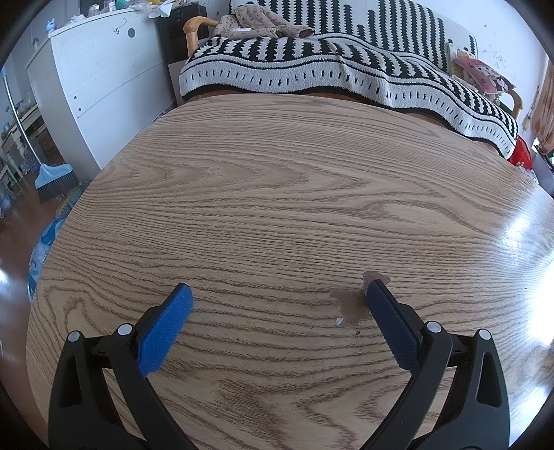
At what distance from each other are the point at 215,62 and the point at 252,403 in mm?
909

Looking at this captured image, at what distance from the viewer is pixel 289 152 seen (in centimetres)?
20.3

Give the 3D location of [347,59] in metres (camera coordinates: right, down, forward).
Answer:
(0.244, -0.576, 0.550)

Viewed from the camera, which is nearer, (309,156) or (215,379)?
(215,379)

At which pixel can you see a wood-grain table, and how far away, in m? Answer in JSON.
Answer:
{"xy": [277, 193], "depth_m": 0.171}

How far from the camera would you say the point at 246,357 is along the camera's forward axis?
0.328 feet

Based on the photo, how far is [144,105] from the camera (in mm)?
948

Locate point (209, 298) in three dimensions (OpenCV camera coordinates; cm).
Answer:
(-4.2, 4.6, 12.1)

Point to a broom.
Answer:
(55, 176)

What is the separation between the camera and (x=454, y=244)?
13.6 centimetres

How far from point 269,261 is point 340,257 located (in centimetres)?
4.7

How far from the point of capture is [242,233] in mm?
149

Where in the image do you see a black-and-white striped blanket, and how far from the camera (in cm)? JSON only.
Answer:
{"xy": [346, 69], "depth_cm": 57.0}

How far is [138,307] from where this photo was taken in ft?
0.38

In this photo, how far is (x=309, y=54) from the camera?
1.860 feet

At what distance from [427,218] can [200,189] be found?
202mm

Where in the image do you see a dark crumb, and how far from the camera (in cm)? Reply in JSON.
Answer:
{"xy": [357, 332], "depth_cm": 10.6}

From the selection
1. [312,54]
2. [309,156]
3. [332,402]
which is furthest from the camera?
[312,54]

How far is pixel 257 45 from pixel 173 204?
771 millimetres

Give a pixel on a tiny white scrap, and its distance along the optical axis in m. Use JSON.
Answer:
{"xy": [339, 321], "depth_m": 0.111}

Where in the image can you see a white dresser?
[103, 80]

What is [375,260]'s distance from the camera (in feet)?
0.44

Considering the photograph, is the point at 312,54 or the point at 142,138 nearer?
the point at 142,138
